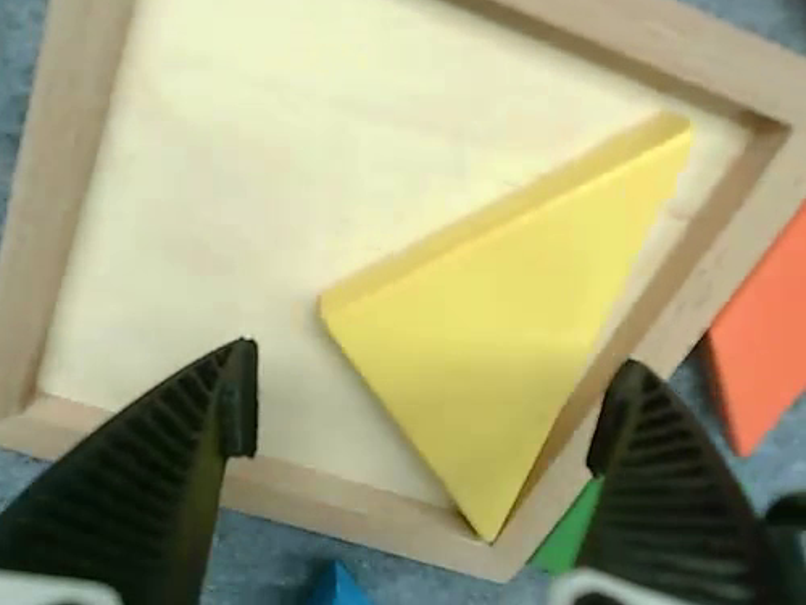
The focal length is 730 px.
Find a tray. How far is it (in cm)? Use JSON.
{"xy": [42, 176], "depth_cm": 12.2}
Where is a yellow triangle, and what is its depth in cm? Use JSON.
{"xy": [508, 354], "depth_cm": 13.3}
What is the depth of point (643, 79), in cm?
11.6
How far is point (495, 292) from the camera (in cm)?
12.7
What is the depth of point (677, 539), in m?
0.08
